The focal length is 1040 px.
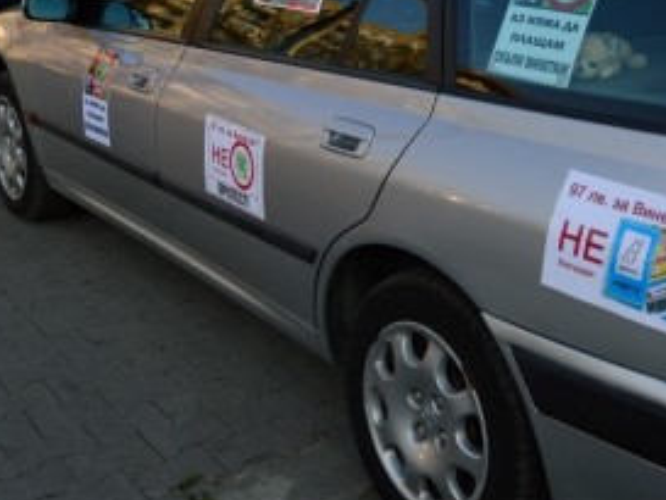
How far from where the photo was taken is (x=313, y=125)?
9.45 ft

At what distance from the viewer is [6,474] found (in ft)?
10.2

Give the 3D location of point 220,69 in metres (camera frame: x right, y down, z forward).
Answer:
(-0.36, -0.58, 3.36)

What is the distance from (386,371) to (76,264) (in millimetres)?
2349

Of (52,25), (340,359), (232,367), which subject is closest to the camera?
(340,359)

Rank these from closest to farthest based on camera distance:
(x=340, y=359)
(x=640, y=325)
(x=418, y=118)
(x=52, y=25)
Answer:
(x=640, y=325)
(x=418, y=118)
(x=340, y=359)
(x=52, y=25)

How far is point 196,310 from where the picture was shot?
4.20m

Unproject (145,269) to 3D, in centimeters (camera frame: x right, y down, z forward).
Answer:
(-81, 8, 464)

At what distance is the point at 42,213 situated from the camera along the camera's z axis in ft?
17.0

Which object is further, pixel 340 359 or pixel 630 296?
pixel 340 359

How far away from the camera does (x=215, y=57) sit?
3.41 meters

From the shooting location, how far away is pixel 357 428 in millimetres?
2880

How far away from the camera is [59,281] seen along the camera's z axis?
4528 mm

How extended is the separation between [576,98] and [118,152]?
225 cm

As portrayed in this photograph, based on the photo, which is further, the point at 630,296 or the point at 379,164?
the point at 379,164

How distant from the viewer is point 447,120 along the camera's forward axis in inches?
96.9

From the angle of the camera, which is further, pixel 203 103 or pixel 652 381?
pixel 203 103

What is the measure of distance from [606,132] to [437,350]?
718mm

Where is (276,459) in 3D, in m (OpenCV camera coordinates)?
(-0.16, 0.61, 3.14)

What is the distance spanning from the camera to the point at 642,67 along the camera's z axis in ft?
6.87

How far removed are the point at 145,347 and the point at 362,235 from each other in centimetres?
147

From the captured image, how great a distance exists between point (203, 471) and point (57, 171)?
210 centimetres

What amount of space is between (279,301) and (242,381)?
52 cm
